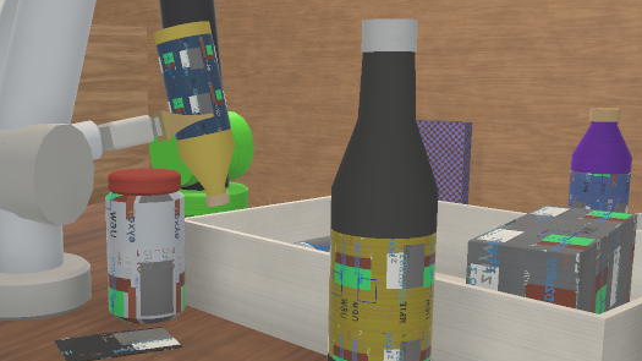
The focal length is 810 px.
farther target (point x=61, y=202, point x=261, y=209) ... point x=261, y=209
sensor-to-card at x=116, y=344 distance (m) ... 0.59
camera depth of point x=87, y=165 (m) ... 0.69
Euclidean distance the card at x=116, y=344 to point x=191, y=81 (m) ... 0.44
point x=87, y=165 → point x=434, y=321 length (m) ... 0.34
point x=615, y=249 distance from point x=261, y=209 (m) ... 0.32
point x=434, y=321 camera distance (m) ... 0.52
